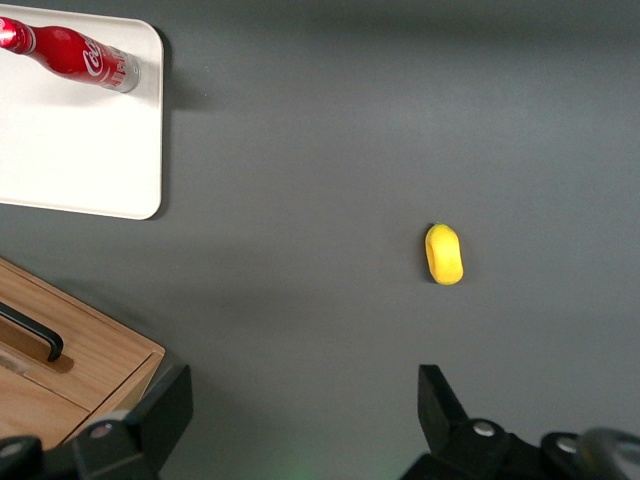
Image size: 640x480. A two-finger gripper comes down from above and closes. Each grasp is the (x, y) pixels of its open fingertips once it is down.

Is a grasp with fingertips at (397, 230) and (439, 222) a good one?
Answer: No

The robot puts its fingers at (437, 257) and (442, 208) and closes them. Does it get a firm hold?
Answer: No

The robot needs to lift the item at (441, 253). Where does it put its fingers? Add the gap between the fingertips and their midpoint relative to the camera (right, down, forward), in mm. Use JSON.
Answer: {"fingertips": [[420, 255], [462, 249]], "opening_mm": 59, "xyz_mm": [163, 17, 541]}

